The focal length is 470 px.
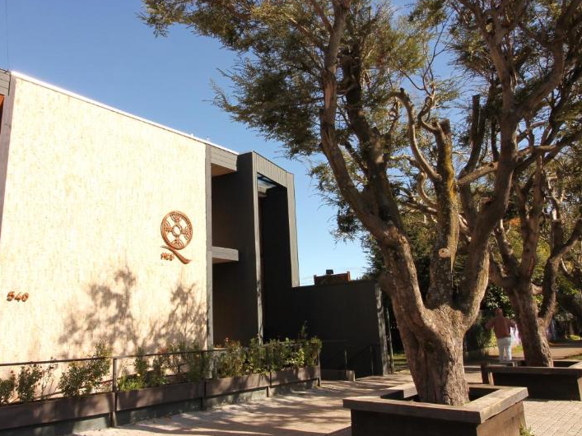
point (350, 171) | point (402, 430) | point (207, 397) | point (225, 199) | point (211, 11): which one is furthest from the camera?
point (225, 199)

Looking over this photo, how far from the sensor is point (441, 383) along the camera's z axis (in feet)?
21.3

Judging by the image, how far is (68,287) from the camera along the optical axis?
1022 cm

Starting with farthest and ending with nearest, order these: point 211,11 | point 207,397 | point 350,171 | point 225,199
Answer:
point 225,199, point 350,171, point 207,397, point 211,11

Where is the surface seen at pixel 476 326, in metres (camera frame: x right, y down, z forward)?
(8.04, 4.74, 21.22)

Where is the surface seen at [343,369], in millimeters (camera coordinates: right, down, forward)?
(1678, 4929, 15373)

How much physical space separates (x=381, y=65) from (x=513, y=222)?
1518cm

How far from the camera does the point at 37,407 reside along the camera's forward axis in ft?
24.0

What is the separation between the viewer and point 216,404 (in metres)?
10.2

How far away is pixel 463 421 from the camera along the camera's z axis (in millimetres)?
5672

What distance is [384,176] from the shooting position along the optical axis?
753 centimetres

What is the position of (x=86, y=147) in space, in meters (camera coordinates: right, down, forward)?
(-5.08, -1.75, 11.24)

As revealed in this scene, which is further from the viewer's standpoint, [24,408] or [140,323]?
[140,323]

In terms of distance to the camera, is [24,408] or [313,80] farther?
[313,80]

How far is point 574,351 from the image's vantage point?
2081 centimetres

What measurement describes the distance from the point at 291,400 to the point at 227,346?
7.03ft

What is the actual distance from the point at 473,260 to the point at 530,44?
532 centimetres

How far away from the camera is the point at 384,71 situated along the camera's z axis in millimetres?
9786

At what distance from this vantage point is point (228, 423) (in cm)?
855

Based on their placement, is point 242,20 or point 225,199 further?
point 225,199

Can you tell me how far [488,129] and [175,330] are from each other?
926 cm

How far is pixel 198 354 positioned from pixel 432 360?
550 centimetres

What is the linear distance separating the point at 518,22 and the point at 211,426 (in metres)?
9.04
